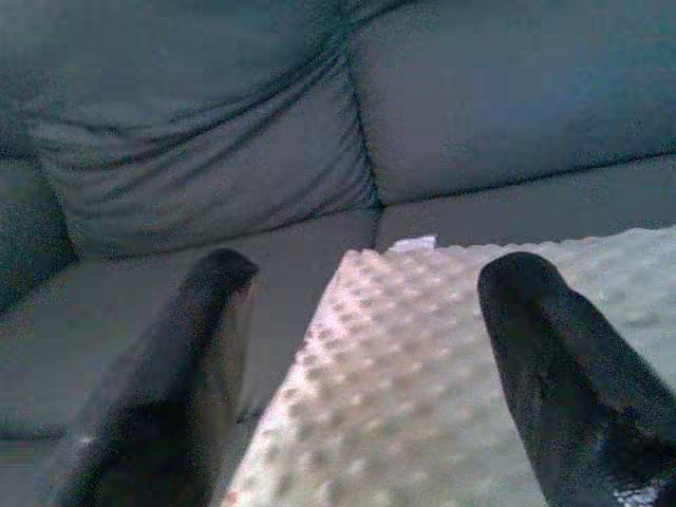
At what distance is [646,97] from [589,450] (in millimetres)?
514

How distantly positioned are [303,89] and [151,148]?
0.730 ft

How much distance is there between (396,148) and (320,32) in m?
0.176

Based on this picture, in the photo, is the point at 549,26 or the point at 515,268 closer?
the point at 515,268

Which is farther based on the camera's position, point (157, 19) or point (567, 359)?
point (157, 19)

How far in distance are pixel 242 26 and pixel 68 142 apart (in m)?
0.311

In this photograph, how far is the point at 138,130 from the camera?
574mm

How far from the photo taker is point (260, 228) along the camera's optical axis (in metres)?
0.572

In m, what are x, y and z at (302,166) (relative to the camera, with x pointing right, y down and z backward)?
(-0.052, -0.113, -0.562)

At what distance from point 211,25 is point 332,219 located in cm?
27.7

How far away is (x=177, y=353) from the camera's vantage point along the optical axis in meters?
0.063

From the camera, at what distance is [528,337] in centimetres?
7.6

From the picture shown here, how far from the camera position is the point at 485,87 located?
1.611 ft

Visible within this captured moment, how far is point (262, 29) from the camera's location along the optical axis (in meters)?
0.523

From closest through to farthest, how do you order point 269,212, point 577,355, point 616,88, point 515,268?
point 577,355 < point 515,268 < point 616,88 < point 269,212

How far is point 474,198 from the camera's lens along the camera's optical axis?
1.594ft

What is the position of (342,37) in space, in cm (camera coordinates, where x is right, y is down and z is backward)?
(0.0, -27.8, -54.9)

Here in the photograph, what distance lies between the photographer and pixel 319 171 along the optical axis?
56.2 cm

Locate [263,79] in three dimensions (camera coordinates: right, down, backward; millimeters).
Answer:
(-101, -221, -545)

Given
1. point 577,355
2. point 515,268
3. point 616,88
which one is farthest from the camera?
point 616,88

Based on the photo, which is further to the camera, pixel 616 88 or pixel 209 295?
pixel 616 88

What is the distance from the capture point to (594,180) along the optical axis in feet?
1.509

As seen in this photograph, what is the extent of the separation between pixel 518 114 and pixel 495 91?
0.037 meters
